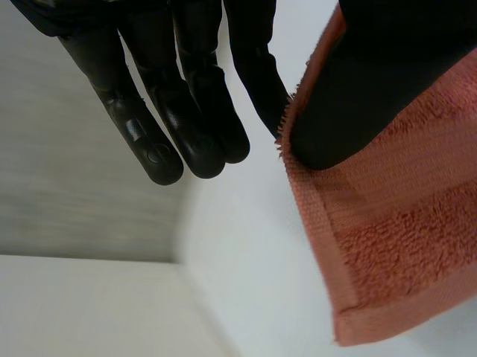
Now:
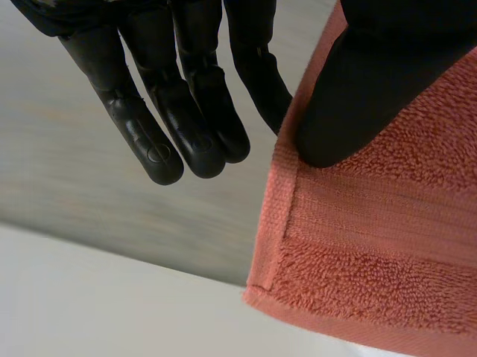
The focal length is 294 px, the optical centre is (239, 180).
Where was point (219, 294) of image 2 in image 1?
[48, 268]
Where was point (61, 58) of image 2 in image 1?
out of view
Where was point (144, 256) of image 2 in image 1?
out of view
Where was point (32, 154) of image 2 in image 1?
out of view
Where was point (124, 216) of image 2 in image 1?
out of view
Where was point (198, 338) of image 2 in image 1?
[15, 315]
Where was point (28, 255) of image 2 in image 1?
out of view
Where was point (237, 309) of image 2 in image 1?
[69, 278]
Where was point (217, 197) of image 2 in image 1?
[30, 167]
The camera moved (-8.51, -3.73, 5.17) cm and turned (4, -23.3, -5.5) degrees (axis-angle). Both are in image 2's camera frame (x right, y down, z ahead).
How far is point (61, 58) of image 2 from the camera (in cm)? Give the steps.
Same point in image 1: out of view, so can't triangulate
Estimated depth ≈ 40.7 cm
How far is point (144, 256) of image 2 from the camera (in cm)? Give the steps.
Same point in image 1: out of view, so can't triangulate
Estimated depth ≈ 52.3 cm
